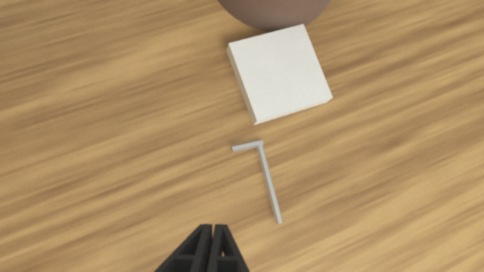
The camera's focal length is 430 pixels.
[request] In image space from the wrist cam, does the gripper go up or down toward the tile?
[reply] Up
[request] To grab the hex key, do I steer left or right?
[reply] Right
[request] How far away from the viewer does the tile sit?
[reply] 24.5 centimetres
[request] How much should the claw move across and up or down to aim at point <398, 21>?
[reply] Right 10.4 centimetres, up 4.2 centimetres
